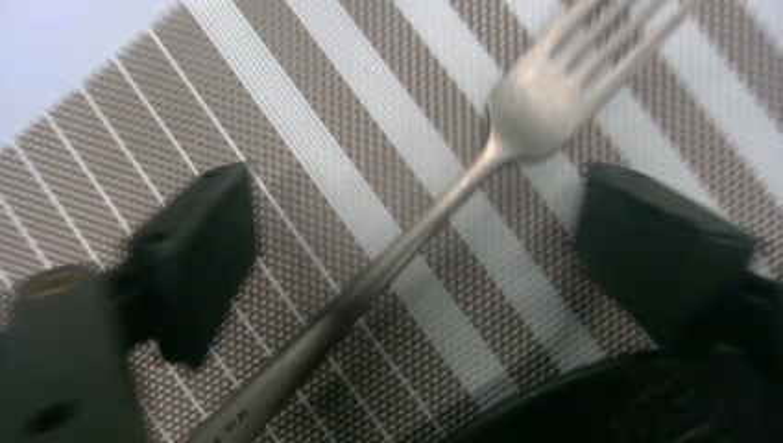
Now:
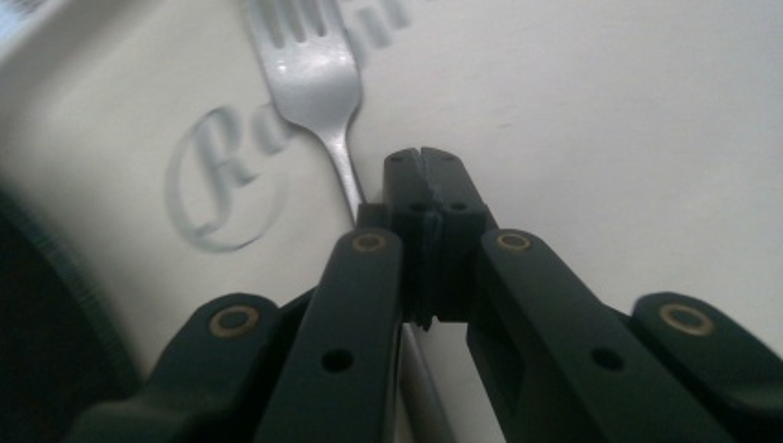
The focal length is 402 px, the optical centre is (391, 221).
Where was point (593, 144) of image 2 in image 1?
out of view
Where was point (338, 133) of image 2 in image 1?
moved
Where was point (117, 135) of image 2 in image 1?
out of view
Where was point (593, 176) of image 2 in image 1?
out of view
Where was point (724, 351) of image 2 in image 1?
on the gripper
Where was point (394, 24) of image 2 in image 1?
out of view
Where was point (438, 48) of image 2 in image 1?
out of view
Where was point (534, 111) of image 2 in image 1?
out of view
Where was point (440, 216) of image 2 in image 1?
moved
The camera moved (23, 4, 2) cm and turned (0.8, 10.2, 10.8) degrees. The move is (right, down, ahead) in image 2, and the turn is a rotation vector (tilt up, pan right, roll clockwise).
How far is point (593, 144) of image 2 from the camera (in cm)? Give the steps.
Match in image 1: out of view, so can't triangulate
Estimated depth ≈ 11.5 cm
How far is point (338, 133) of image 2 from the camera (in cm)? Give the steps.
Match in image 1: it moved, so can't triangulate
Estimated depth ≈ 10.7 cm
